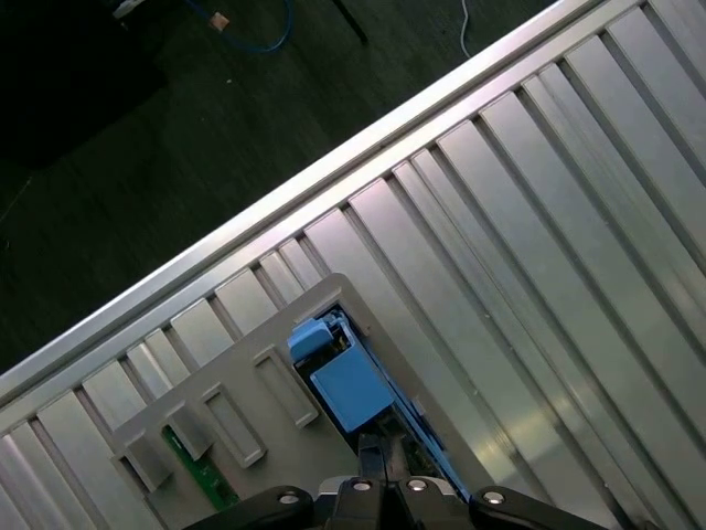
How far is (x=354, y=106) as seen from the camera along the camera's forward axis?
3.784 ft

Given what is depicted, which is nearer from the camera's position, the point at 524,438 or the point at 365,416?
the point at 365,416

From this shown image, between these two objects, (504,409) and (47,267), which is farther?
(47,267)

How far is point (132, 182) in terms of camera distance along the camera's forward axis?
1136mm

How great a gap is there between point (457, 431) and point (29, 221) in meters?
1.253

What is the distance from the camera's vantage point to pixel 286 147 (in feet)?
3.757

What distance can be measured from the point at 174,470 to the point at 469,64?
36.9 centimetres

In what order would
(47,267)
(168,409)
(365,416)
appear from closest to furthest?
(365,416)
(168,409)
(47,267)

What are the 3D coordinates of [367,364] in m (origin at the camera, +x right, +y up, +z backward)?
(0.005, -0.036, -0.164)

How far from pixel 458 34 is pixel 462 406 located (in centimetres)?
114.4

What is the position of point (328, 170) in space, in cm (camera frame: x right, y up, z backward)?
(-1.9, 7.4, -32.4)

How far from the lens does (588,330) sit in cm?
32.3

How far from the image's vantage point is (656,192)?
0.326 m

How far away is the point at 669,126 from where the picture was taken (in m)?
0.327

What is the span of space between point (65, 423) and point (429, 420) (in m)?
0.265

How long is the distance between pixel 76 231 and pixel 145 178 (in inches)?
8.87

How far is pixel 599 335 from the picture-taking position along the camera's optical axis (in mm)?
323

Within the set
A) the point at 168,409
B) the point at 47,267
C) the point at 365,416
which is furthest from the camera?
the point at 47,267

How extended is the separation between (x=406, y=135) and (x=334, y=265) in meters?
0.113

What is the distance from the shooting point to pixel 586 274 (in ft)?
1.065

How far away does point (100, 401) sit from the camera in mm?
316

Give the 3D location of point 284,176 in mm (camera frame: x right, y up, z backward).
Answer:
(-181, 246, -1140)

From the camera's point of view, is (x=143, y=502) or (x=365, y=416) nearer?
(x=365, y=416)
